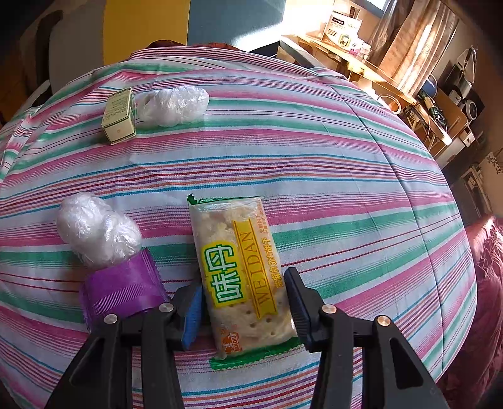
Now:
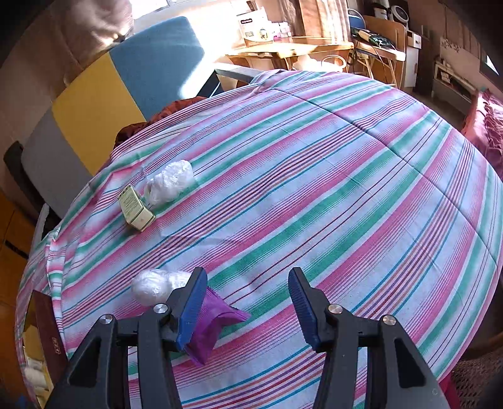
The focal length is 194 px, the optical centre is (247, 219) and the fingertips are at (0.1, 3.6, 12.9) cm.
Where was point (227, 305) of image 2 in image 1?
[164, 292]
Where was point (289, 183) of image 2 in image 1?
[308, 182]
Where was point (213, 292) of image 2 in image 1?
[154, 267]
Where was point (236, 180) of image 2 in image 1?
[250, 144]
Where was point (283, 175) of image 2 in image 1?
[305, 170]
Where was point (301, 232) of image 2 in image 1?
[298, 247]
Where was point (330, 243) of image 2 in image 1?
[324, 277]
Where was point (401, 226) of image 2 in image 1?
[394, 295]
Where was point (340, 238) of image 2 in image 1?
[336, 276]
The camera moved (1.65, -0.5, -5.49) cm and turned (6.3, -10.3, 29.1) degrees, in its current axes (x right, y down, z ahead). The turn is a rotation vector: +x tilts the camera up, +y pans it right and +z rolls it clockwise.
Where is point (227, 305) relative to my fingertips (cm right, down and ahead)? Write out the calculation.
Same point in image 1: (164, 292)
Lens distortion: too large to triangulate
Depth ≈ 14.9 cm
Right of the camera ≈ -1.7 cm
Down from the camera ≈ 7.1 cm
Offset = (right, down, depth) - fingertips = (-1.7, 7.1, 14.9) - (0.1, 3.6, 12.9) = (-1.8, 3.5, 2.0) cm
Would closing now pinch that exact spot? no
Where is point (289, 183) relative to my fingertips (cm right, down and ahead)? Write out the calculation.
Same point in image 1: (308, 182)
Lens distortion: small
Corrected for the turn = (308, 182) rotated by (-6.3, 10.3, -29.1) degrees = (323, 166)
Parallax in x = 323 - 289 = 34 px
Pixels from centre = 323 - 247 = 76 px
Depth = (focal length × move right - pixels from centre × move ahead) / parallax = (194 × 1.65 - 76 × (-5.49)) / 34 = (320.1 - (-417.24)) / 34 = 737.34 / 34 = 21.7 cm
Right of the camera ≈ 4.9 cm
Down from the camera ≈ -4.2 cm
Offset = (right, down, depth) - fingertips = (4.9, -4.2, 21.7) - (0.1, 3.6, 12.9) = (4.8, -7.8, 8.8) cm
Would closing now pinch that exact spot? no
